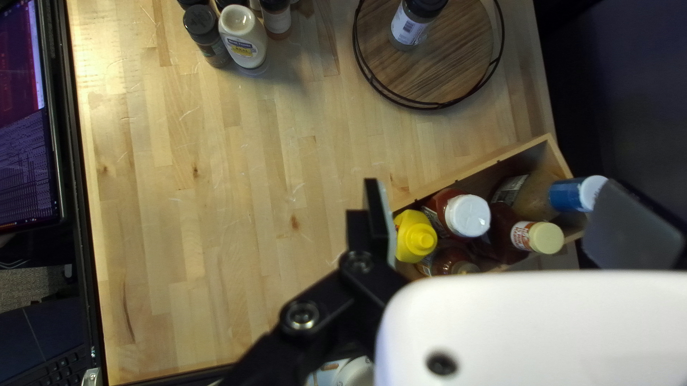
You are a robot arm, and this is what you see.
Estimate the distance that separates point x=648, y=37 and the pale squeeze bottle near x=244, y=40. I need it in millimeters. 669
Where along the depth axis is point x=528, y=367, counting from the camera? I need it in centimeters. 7
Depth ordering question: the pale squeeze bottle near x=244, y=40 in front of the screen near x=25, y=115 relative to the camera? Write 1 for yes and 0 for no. 1
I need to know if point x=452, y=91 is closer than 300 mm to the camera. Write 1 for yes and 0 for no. 0
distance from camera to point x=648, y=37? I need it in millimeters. 636
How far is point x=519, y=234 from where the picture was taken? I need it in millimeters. 457
